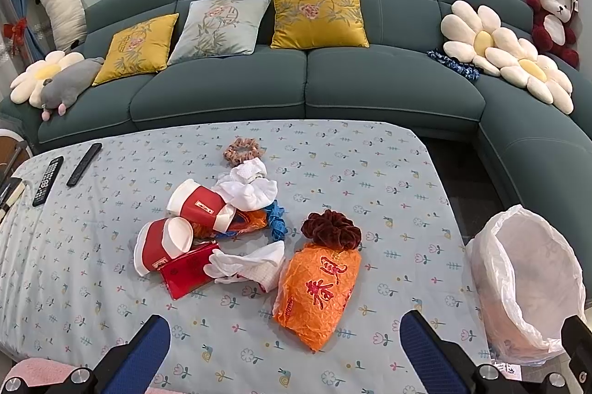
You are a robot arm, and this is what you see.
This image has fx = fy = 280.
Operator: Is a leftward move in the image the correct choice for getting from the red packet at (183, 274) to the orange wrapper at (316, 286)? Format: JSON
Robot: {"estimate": "no"}
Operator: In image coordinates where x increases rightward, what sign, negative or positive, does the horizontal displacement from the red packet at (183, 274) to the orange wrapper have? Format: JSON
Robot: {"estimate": "positive"}
